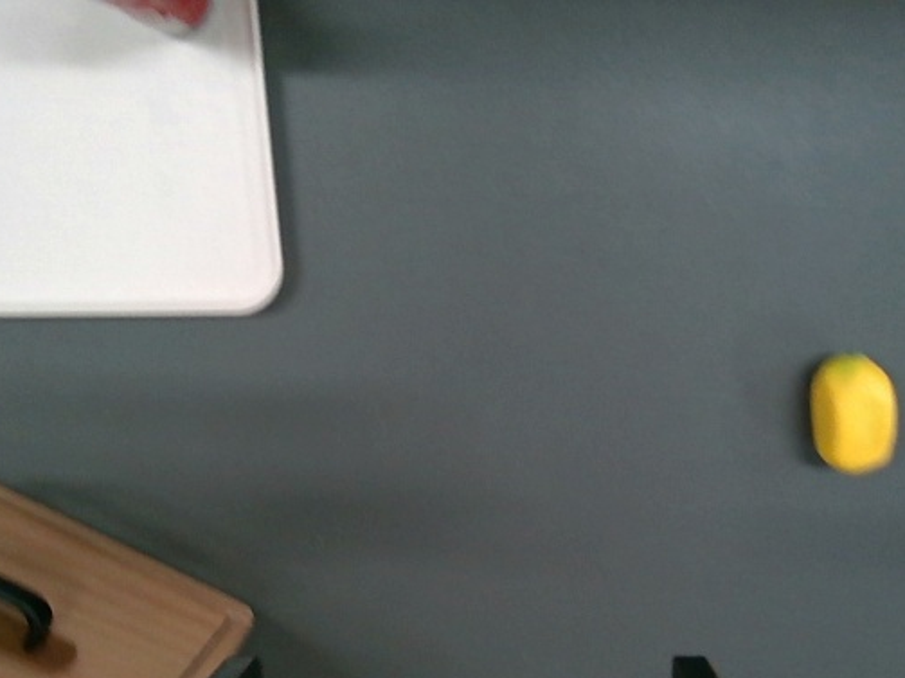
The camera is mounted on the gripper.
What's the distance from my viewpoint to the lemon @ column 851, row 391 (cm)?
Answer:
About 45.2 cm
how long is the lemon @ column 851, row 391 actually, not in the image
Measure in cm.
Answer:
About 8.1 cm
